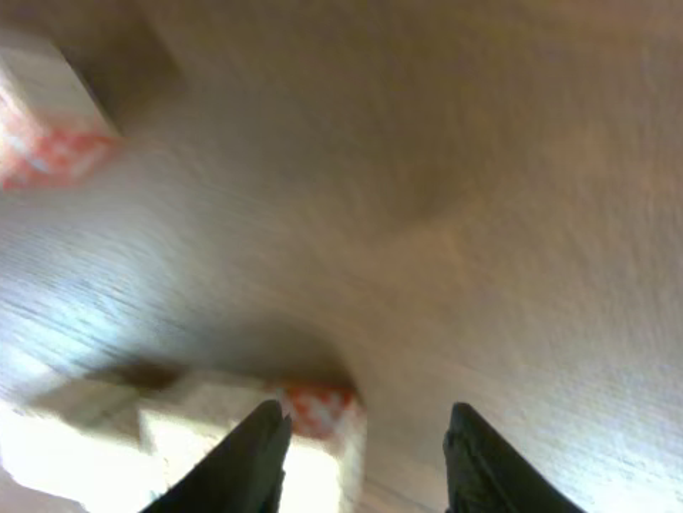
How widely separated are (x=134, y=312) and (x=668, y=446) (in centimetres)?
18.4

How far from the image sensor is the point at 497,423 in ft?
0.469

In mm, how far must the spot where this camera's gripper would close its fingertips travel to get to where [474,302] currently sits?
60

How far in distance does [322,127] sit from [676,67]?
9.7 cm

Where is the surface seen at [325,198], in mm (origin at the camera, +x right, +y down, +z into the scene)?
(-5, -18, 147)

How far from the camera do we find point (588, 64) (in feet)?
0.388

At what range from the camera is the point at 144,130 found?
0.164 metres

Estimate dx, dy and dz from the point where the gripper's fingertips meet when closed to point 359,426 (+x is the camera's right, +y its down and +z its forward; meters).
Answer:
(0.002, 0.023, 0.062)

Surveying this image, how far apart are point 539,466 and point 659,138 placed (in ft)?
0.334

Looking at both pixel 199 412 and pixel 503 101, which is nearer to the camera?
pixel 503 101

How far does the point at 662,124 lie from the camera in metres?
0.115

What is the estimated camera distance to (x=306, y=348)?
159mm

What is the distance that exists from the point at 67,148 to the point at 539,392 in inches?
6.62

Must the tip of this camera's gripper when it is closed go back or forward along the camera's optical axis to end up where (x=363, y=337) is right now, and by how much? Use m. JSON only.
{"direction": "forward", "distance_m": 0.057}

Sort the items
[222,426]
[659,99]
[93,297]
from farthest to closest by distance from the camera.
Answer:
[93,297] → [222,426] → [659,99]

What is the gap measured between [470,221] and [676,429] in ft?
0.275

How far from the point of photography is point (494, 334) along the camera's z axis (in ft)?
0.454

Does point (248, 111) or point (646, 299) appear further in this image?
point (248, 111)

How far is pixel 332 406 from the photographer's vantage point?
0.495 ft

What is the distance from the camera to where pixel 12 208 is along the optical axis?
0.620ft

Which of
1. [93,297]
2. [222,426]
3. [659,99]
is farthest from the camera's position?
[93,297]

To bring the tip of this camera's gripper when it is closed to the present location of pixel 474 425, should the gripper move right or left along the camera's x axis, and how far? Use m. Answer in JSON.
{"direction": "right", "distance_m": 0.019}

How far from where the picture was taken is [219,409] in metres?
0.154

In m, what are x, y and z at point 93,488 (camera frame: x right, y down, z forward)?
(-0.083, 0.078, 0.159)

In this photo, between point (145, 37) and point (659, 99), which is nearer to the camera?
point (659, 99)

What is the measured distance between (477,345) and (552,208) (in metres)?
0.046

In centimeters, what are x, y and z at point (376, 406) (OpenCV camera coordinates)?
(1.2, 5.0, 15.5)
